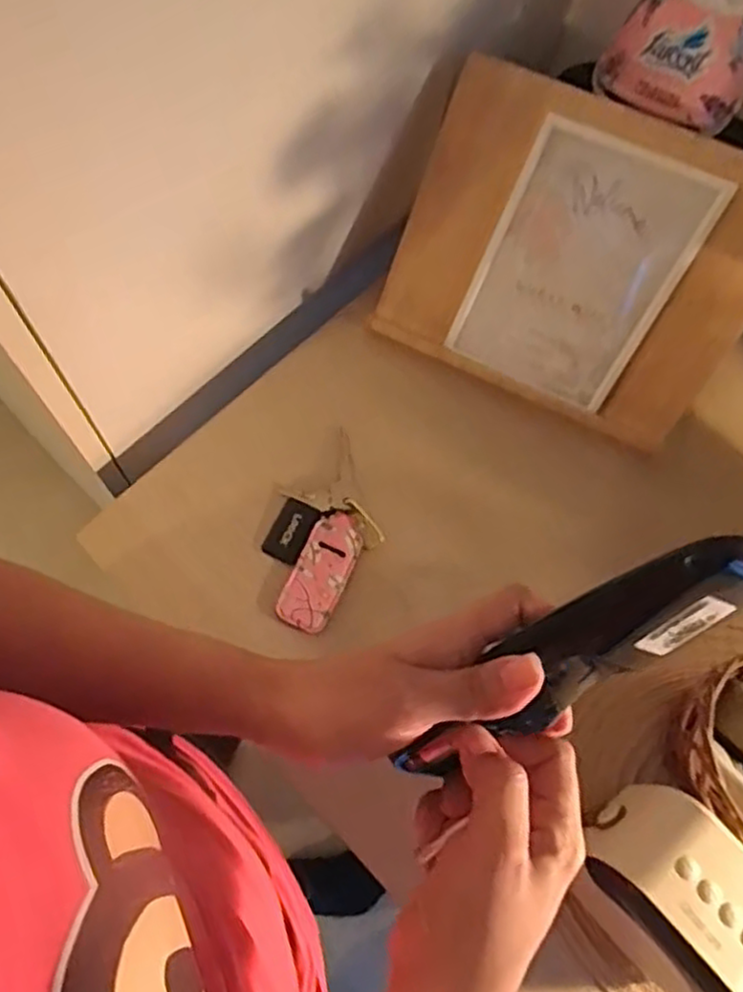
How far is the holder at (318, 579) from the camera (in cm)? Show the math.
Edge pixels: (351, 514), (294, 630)
True size ≈ 10.0 cm
Size in pixels = sqrt((351 - 294)^2 + (630 - 514)^2) = 129 px
Focal length ≈ 710 px
Distance from the camera = focal length * true size / size in pixels = 710 * 10.0 / 129 = 55.0 cm
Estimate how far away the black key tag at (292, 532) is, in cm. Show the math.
Edge pixels: (307, 503), (276, 561)
True size ≈ 5.2 cm
Size in pixels = sqrt((307 - 276)^2 + (561 - 503)^2) = 66 px
Distance from the camera = focal length * true size / size in pixels = 710 * 5.2 / 66 = 55.9 cm
